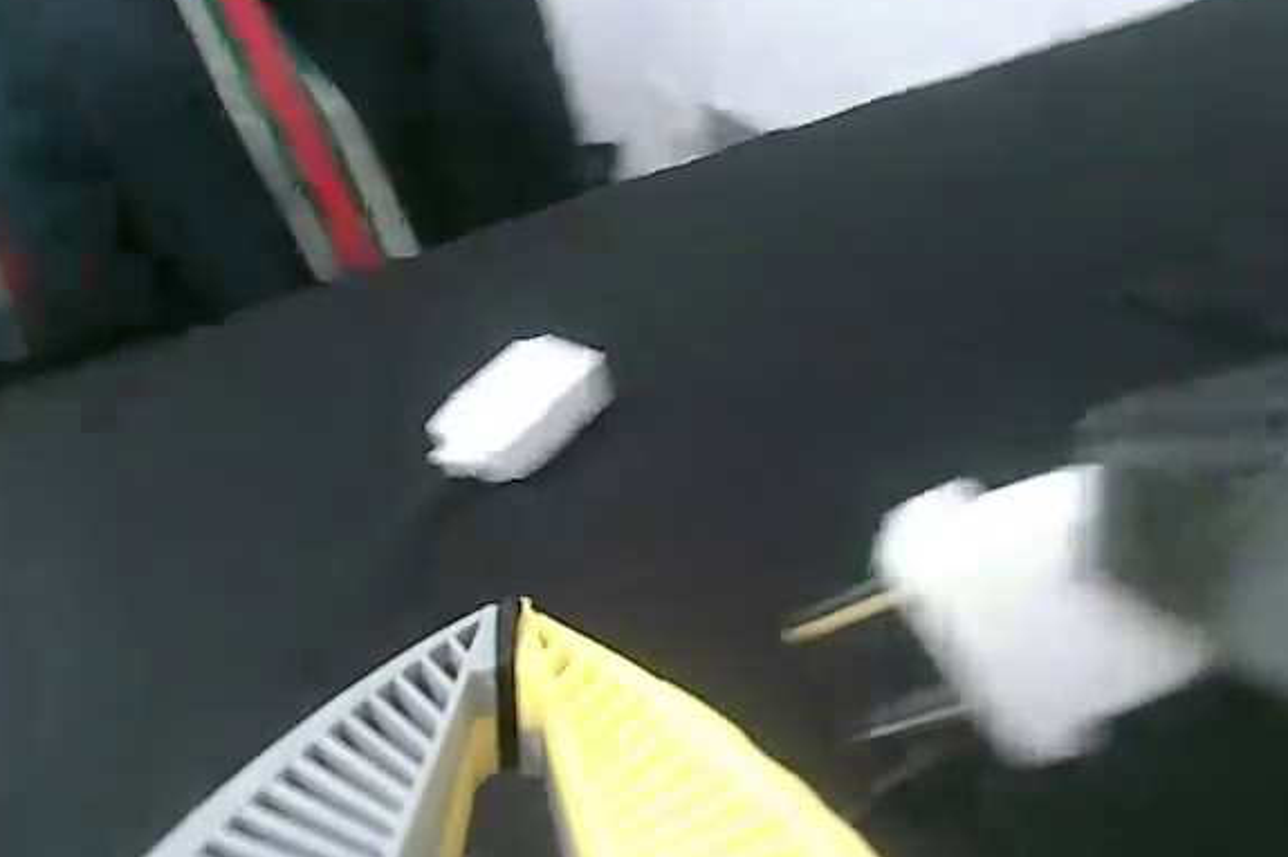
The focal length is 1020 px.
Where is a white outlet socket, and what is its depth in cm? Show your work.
Location: (521, 409)
Edge pixels: (449, 475), (586, 346)
Size in the image = sqrt((586 - 449)^2 + (475 - 346)^2) = 188 px
Physical size: about 6.1 cm
Distance from the camera = focal length * physical size / size in the image = 1020 * 6.1 / 188 = 33.1 cm
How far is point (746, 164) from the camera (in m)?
0.44
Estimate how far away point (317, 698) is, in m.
0.27
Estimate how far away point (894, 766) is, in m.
0.22
